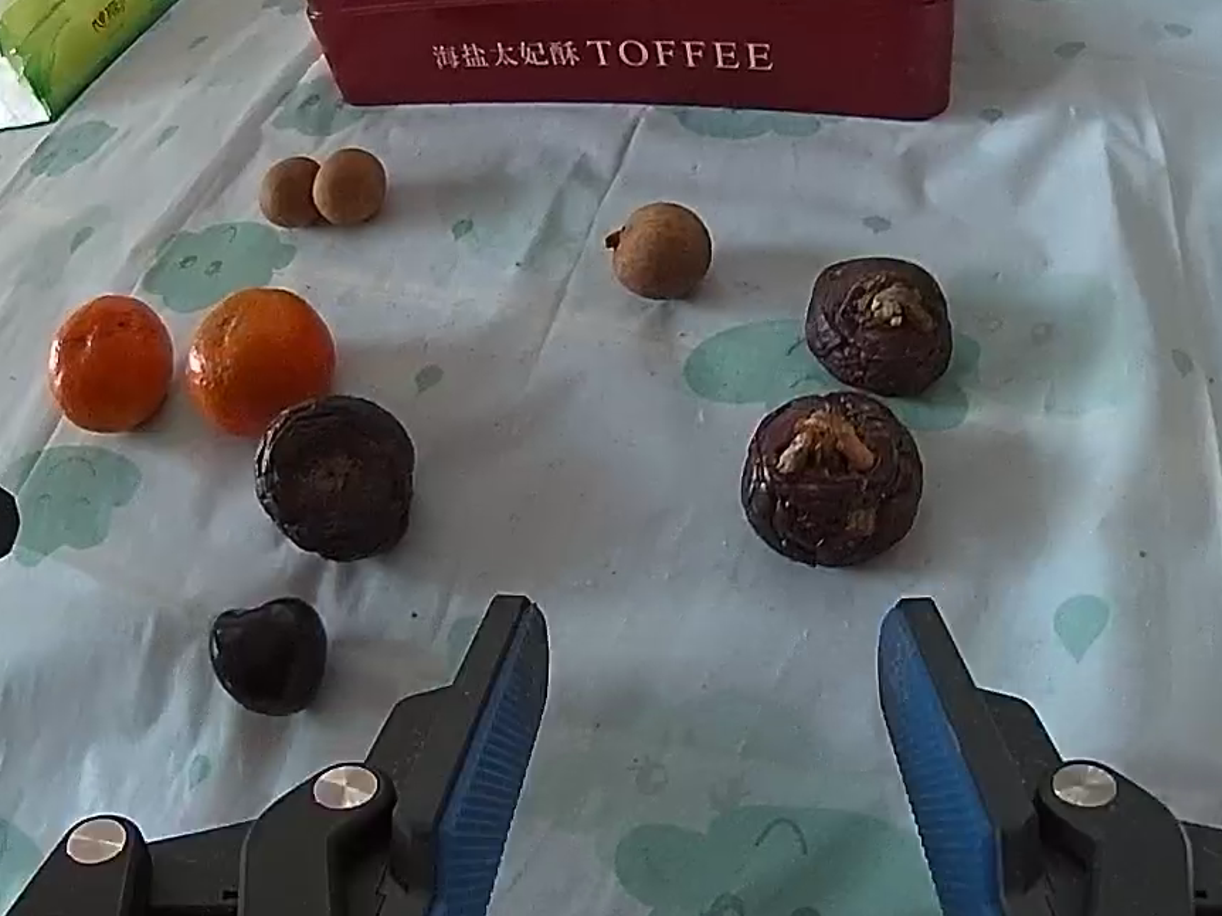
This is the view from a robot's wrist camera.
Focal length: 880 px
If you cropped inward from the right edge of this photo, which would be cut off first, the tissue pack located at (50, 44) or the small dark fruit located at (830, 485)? the small dark fruit
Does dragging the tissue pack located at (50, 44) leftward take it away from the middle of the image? yes
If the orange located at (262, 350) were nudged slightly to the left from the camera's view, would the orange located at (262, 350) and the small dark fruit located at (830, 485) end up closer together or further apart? further apart
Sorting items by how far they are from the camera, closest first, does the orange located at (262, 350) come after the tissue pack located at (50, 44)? no
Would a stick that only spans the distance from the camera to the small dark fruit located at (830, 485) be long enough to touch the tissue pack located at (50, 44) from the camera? no
